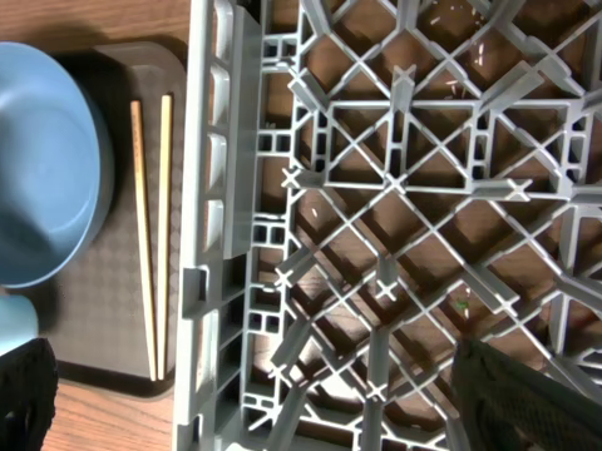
Along the tool axis, the dark brown serving tray at (x=87, y=301) sits beyond the tool tip by 24.0 cm.
Centering the tool tip on the dark brown serving tray at (x=87, y=301) calls for a sideways translation of 14.9 cm to the left.
